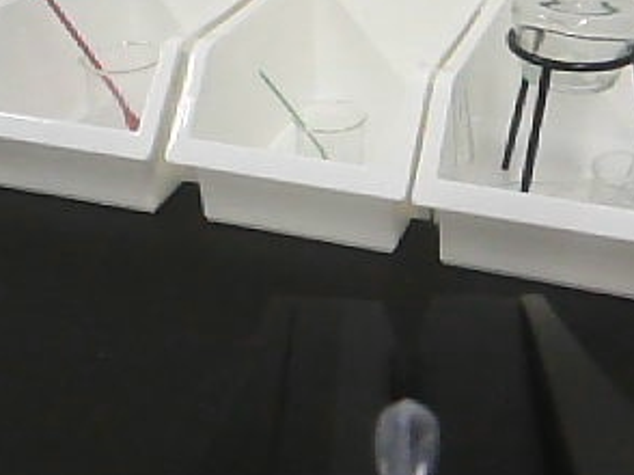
Which of pixel (529, 370) and pixel (249, 37) is at the front, depth-wise?
Pixel (529, 370)
Which of pixel (492, 327) and pixel (298, 37) is at the front, depth-wise?
Pixel (492, 327)
Which of pixel (29, 20) and pixel (277, 279) is at the front, depth-wise?
Pixel (277, 279)
How far does pixel (54, 402) lie from the point of view of this shot? Roughly is fine.
0.55m
Distance from pixel (54, 402) to pixel (529, 370)? Roughly is fine.
0.48m
